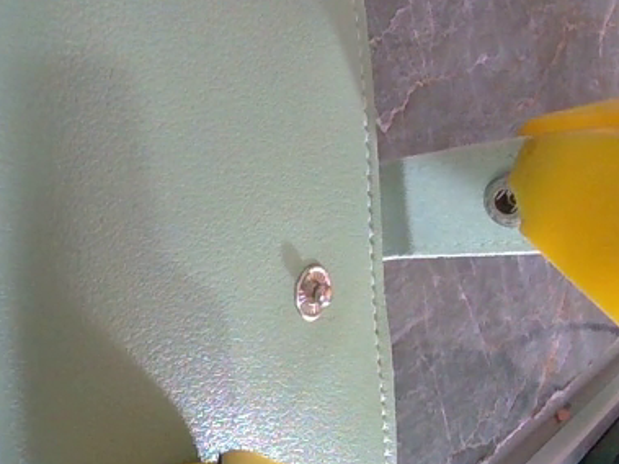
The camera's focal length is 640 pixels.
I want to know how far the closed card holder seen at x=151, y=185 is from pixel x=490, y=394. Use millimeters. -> 163
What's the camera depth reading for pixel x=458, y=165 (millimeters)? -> 122
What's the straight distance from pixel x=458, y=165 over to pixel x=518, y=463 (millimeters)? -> 151
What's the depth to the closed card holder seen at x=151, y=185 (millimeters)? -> 81
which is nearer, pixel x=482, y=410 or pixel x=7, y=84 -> pixel x=7, y=84
